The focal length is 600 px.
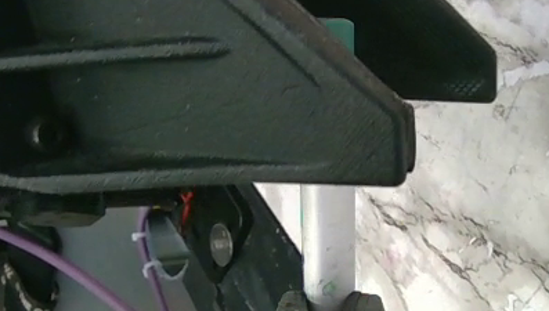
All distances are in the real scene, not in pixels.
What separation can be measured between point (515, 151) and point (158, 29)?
172 millimetres

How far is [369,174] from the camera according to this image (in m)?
0.10

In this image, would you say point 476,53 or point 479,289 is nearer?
point 476,53

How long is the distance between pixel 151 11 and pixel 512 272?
186 mm

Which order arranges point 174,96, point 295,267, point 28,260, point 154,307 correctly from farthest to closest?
point 28,260, point 154,307, point 295,267, point 174,96

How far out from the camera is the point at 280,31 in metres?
0.10

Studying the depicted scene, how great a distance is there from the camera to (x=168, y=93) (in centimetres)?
11.6

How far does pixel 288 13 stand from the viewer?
102 mm

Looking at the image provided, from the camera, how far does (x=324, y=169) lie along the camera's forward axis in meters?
0.10

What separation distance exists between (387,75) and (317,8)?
0.078ft

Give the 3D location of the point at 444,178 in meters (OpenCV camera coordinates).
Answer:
(0.078, 0.010, 0.267)

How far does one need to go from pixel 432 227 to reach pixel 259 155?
182mm

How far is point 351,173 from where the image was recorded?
10.3 cm

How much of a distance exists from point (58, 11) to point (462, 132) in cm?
18.4

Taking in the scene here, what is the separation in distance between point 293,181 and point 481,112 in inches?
6.55

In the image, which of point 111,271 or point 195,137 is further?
point 111,271

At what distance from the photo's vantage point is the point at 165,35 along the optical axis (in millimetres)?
111

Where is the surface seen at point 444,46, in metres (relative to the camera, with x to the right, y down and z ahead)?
(0.039, -0.025, 0.138)

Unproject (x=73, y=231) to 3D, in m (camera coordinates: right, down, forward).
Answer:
(-0.220, 0.086, 0.700)

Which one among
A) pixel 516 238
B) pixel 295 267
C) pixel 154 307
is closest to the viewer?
pixel 516 238

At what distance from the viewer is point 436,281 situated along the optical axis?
270 mm

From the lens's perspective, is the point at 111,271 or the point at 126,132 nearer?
the point at 126,132

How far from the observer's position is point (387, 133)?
9.8 cm
